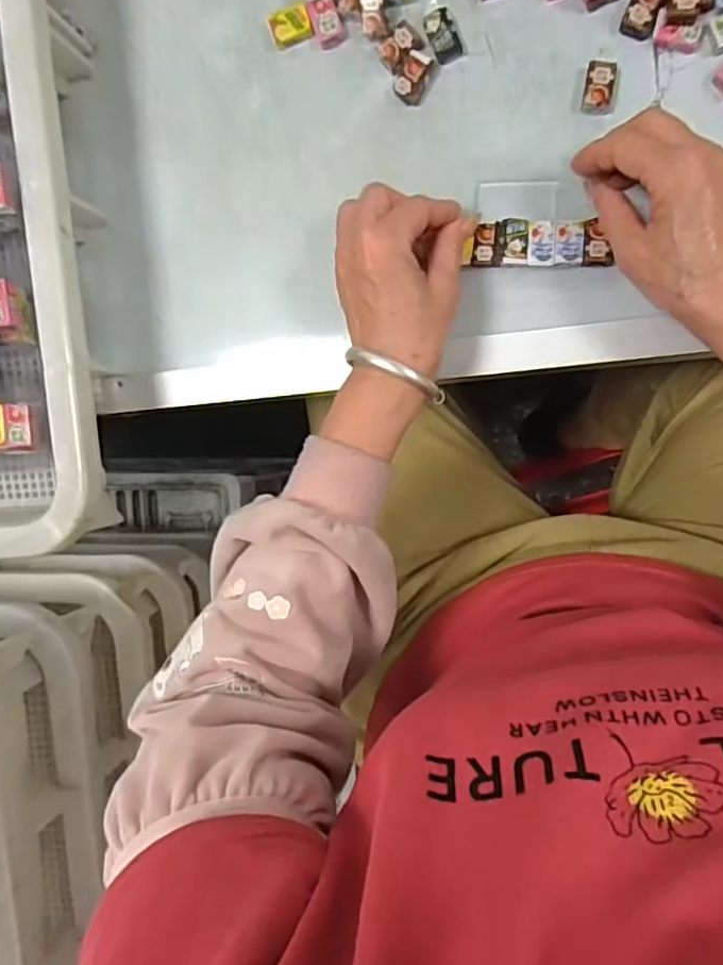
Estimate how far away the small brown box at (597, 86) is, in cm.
37.1
